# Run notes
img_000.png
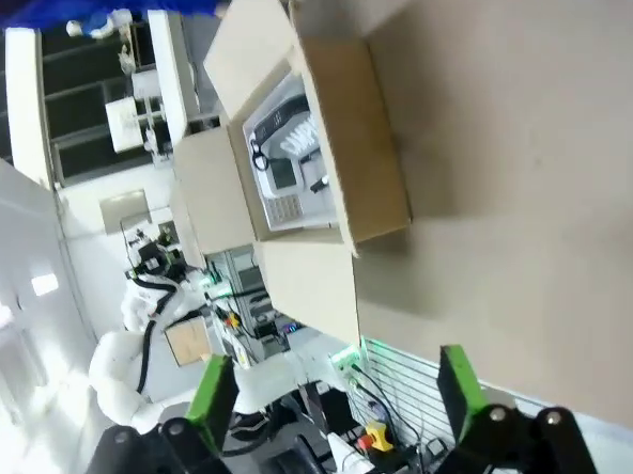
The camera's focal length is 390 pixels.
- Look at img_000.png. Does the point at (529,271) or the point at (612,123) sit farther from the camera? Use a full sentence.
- Out of the point at (529,271) and the point at (612,123), the one further from the camera is the point at (529,271).
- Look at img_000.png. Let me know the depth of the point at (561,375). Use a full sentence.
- In camera coordinates, the point at (561,375) has a depth of 34.9 cm.
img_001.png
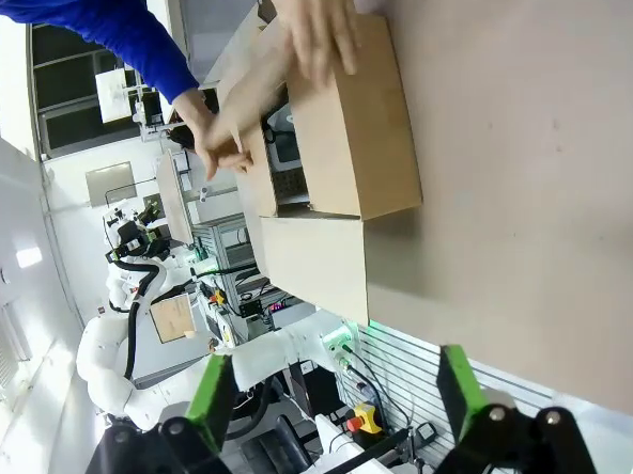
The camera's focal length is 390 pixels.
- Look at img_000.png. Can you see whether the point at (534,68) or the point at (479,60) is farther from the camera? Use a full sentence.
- Comparing the point at (479,60) and the point at (534,68), the more distant object is the point at (479,60).
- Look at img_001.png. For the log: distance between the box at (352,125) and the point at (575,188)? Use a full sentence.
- The 3D distance between the box at (352,125) and the point at (575,188) comes to 26.4 cm.
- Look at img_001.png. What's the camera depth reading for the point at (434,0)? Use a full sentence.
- The scene depth at the point at (434,0) is 38.5 cm.
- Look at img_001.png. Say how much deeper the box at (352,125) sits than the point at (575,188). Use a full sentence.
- With the point at (575,188) set to zero depth, the box at (352,125) sits at 15.3 cm.
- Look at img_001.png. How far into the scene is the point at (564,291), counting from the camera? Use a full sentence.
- The point at (564,291) sits 34.5 cm from the camera.
